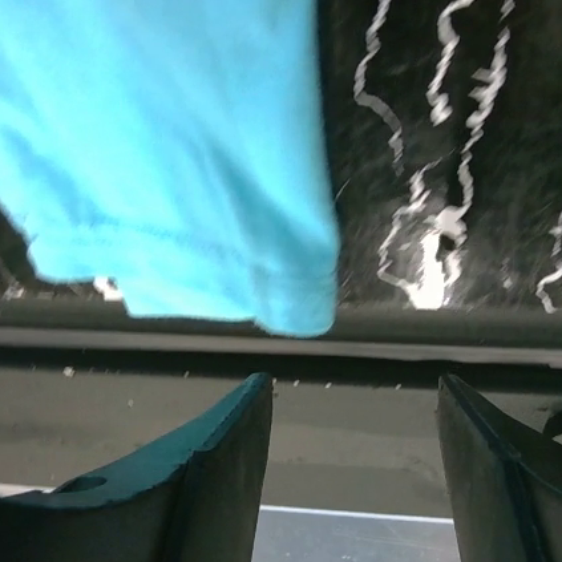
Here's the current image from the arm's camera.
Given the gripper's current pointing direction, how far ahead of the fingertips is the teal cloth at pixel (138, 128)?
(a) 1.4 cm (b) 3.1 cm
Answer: b
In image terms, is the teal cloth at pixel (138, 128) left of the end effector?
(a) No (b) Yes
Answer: b
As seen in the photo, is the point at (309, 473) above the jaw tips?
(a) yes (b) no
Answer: b
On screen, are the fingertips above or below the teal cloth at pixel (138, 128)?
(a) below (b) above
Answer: a
